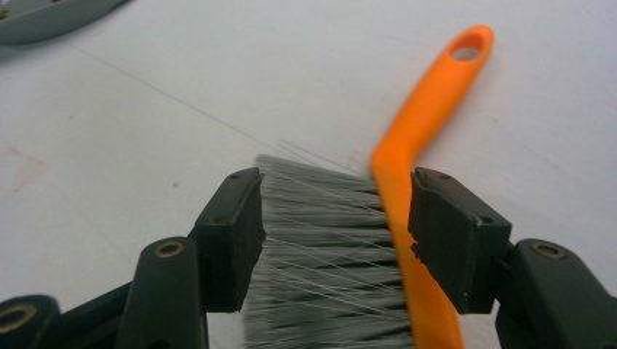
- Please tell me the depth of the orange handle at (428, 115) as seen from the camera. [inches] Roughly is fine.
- Roughly 6 inches.
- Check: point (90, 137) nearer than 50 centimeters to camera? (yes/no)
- Yes.
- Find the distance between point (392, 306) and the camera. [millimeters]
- I'd say 113 millimeters.
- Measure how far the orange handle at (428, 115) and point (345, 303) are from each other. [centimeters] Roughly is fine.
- It comes to 10 centimeters.
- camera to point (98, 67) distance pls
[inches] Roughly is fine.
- About 10 inches from the camera.
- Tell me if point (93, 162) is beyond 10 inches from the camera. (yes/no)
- No.
